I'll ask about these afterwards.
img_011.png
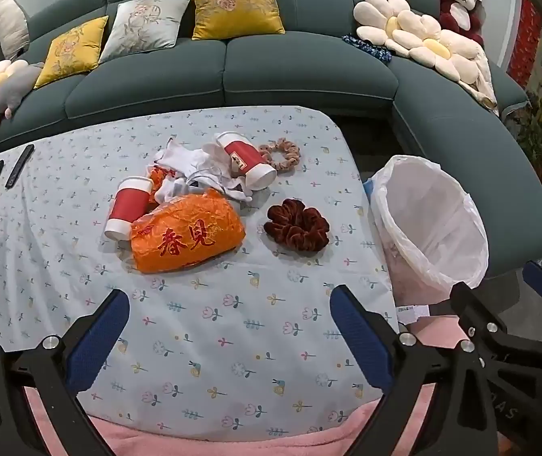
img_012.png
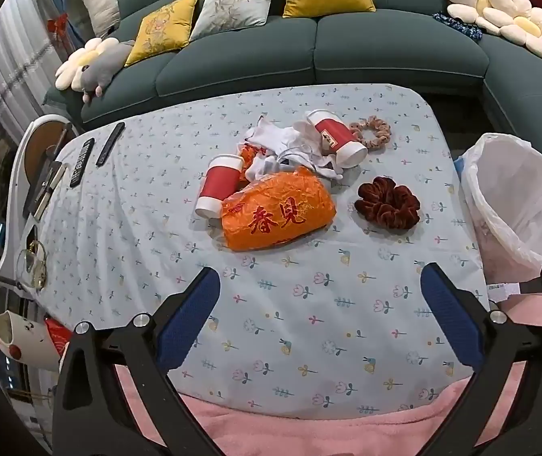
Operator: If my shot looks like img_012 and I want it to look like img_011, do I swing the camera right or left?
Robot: right
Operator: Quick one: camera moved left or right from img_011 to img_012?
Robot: left
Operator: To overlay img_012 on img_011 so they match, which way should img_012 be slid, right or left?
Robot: left
